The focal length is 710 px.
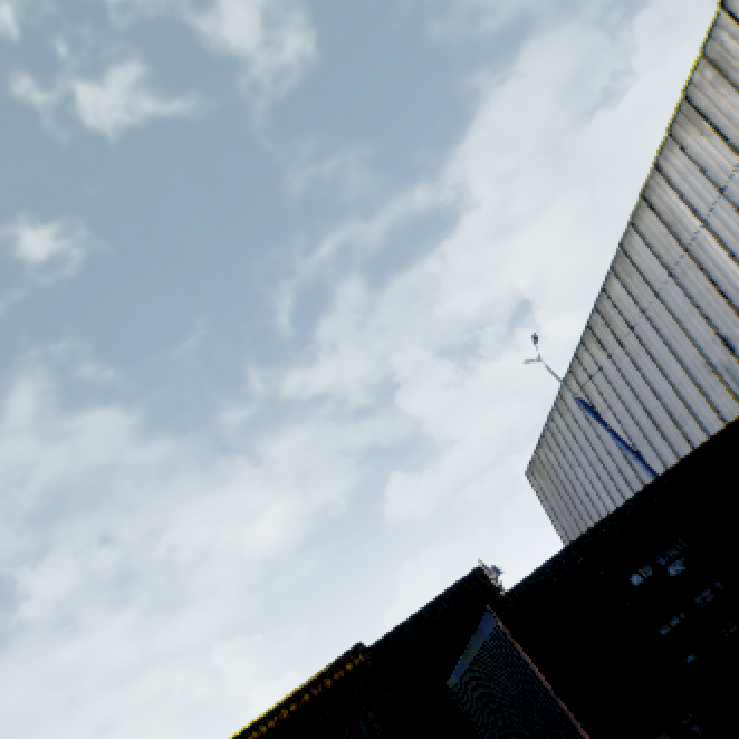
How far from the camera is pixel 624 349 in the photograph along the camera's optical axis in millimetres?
30795

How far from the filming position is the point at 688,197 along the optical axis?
23.2 m

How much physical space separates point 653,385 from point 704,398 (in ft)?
11.1

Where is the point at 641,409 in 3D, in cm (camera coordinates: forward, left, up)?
(3150, -1158, -167)

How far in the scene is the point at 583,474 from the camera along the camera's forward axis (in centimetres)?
4076

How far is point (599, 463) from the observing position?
125 feet

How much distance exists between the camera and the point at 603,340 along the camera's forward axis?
106 ft

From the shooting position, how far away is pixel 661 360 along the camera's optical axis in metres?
28.5

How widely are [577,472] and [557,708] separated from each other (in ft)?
113

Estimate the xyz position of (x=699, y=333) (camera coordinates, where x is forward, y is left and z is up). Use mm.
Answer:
(25450, -11314, 1269)

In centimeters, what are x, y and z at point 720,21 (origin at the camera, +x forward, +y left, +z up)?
(1927, -913, 915)

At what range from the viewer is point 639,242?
26.7 m

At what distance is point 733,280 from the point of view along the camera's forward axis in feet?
74.6

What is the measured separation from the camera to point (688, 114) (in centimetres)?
2175
